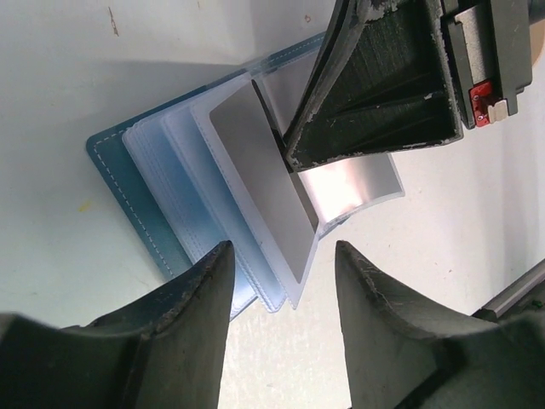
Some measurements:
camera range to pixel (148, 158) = 14.5 cm
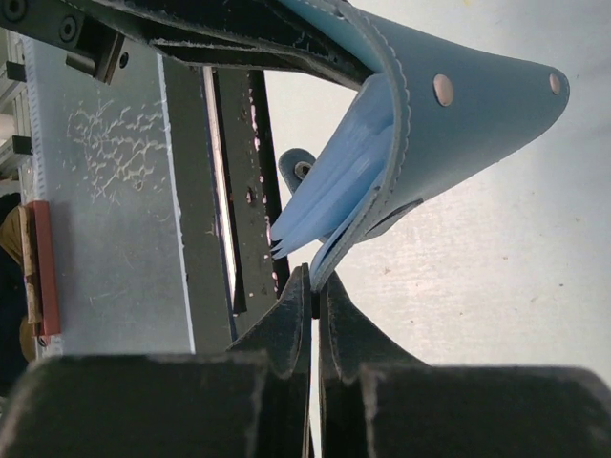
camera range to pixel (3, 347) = 85.1 cm
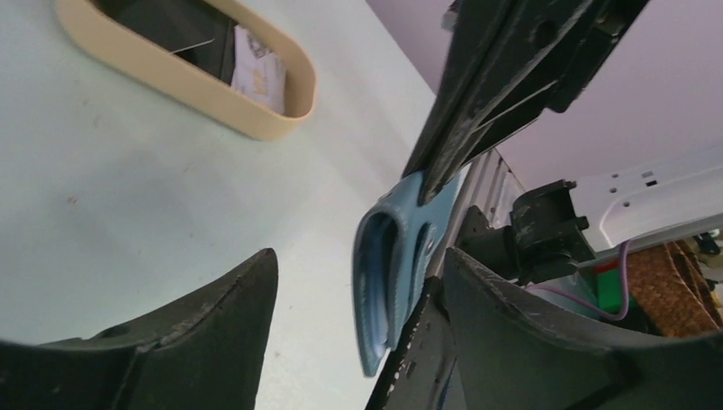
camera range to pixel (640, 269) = 65.5 cm
